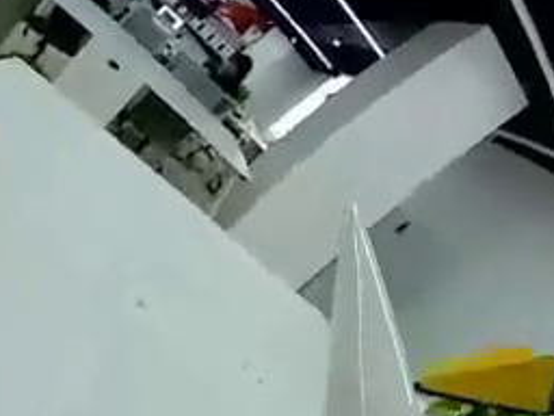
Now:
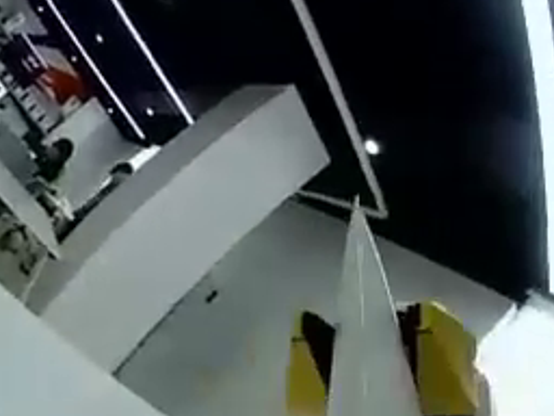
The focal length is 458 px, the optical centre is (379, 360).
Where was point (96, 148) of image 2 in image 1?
[281, 77]
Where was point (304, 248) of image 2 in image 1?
[501, 188]
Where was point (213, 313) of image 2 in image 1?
[404, 242]
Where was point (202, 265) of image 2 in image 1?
[392, 197]
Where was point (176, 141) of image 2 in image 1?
[366, 74]
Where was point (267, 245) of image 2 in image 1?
[462, 183]
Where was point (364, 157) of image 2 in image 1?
out of view
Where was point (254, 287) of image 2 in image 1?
[445, 222]
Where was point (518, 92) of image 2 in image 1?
out of view
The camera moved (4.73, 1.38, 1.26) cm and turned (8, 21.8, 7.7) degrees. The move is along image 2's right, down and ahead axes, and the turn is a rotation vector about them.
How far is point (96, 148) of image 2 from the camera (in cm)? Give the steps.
In image 1: (281, 77)
Lens distortion: too large to triangulate
Estimated depth ≈ 481.1 cm
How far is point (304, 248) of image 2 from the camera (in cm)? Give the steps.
In image 1: (501, 188)
Lens distortion: too large to triangulate
Estimated depth ≈ 358.8 cm
